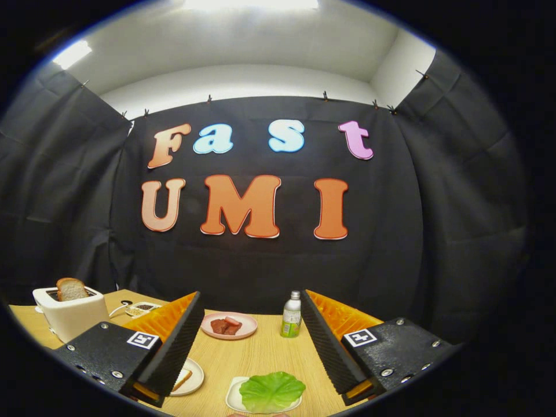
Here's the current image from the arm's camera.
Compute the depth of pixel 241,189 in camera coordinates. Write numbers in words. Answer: Eighty-six centimetres.
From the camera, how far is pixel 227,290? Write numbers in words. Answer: Seventy-seven centimetres.
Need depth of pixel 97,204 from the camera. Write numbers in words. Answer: Seventy-eight centimetres.
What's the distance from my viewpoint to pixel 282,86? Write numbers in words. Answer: One hundred twenty-one centimetres.
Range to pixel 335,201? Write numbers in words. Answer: Eighty-three centimetres.
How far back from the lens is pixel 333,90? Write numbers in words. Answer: One hundred twenty centimetres.
